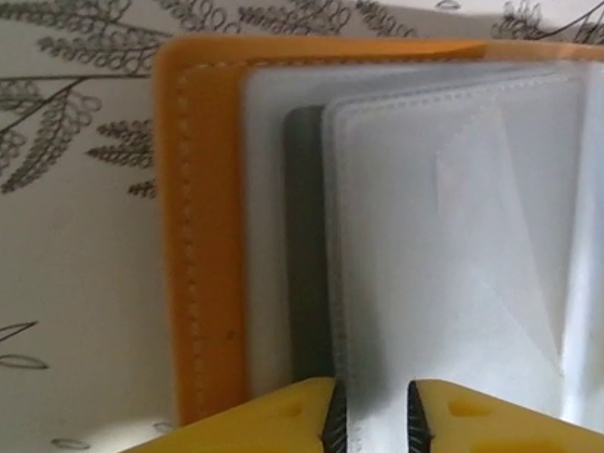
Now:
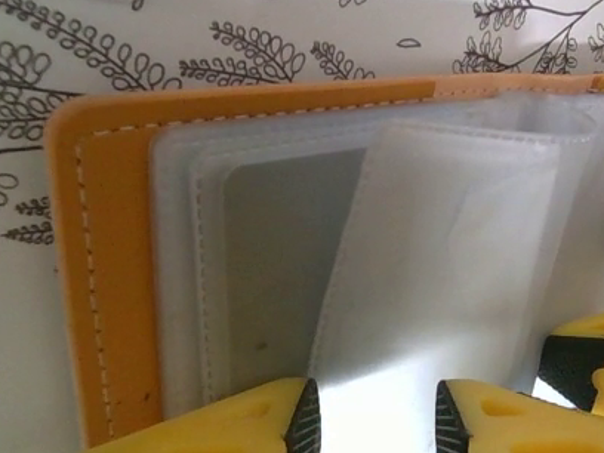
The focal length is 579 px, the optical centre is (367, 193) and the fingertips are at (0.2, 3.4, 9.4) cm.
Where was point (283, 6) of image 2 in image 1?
out of view
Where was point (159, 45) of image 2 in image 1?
out of view
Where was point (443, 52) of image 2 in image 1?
[482, 15]
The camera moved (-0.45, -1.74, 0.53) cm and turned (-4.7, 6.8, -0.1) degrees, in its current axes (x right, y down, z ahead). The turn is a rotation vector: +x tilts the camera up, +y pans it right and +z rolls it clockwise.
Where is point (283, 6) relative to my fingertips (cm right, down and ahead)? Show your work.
Same point in image 1: out of view, so can't triangulate
Estimated depth ≈ 8.2 cm
Right of the camera = (x - centre x) * depth / focal length = (283 - 367) * 8.2 / 579 = -1.2 cm
Down from the camera = (y - centre y) * depth / focal length = (6 - 193) * 8.2 / 579 = -2.6 cm
Offset = (right, down, depth) - fingertips = (-1.2, -2.6, 8.2) - (0.2, 3.4, 9.4) = (-1.4, -6.0, -1.2) cm
Between the fingers? no
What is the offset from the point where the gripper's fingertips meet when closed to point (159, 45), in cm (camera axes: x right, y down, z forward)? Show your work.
Same point in image 1: out of view, so can't triangulate
Estimated depth ≈ 7.4 cm
Right of the camera = (x - centre x) * depth / focal length = (159 - 367) * 7.4 / 579 = -2.7 cm
Down from the camera = (y - centre y) * depth / focal length = (45 - 193) * 7.4 / 579 = -1.9 cm
Offset = (right, down, depth) - fingertips = (-2.7, -1.9, 7.4) - (0.2, 3.4, 9.4) = (-2.9, -5.3, -2.0) cm
Between the fingers? no
